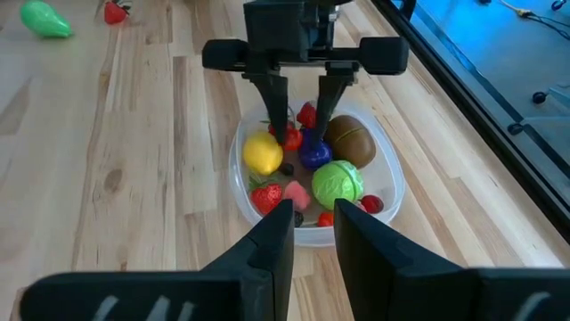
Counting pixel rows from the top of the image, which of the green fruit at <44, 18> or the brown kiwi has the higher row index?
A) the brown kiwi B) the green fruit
A
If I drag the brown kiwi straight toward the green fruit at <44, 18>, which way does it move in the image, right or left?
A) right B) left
B
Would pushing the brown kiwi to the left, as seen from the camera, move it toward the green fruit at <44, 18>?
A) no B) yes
B
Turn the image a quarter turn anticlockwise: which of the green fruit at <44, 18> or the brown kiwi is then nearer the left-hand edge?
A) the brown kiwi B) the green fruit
B
